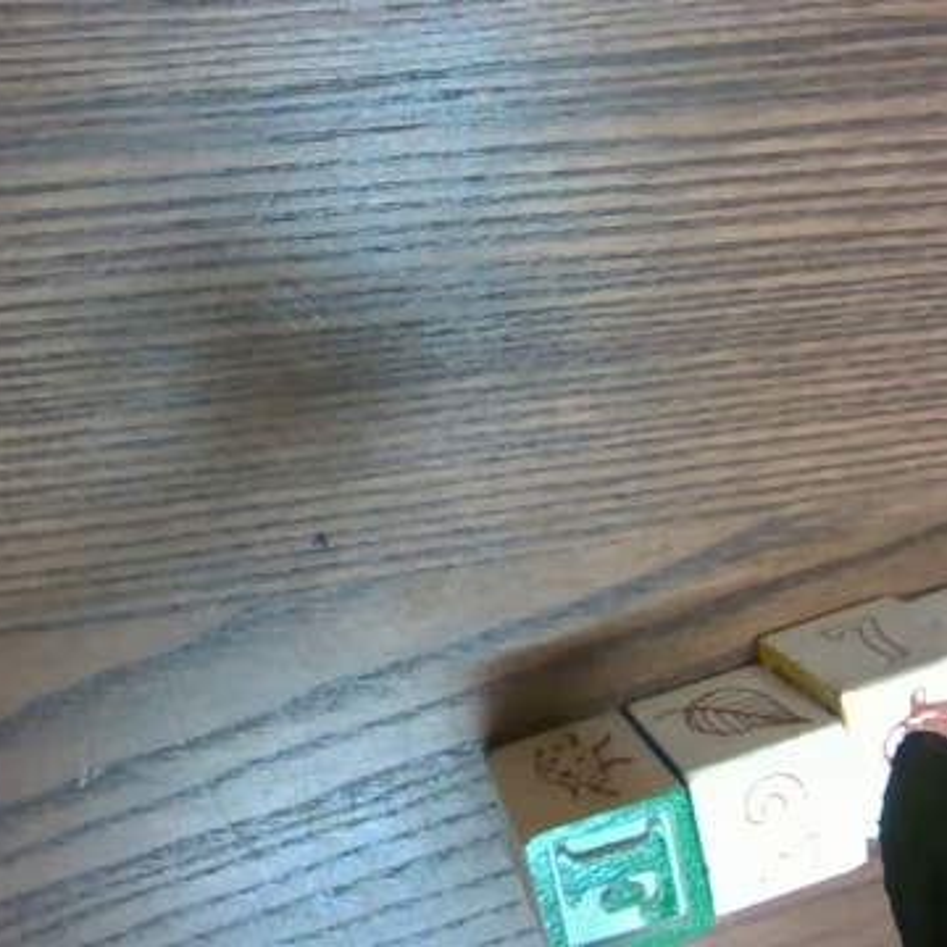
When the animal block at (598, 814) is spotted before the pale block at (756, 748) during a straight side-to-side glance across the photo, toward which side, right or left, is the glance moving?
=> right
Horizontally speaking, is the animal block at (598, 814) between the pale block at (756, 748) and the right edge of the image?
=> no
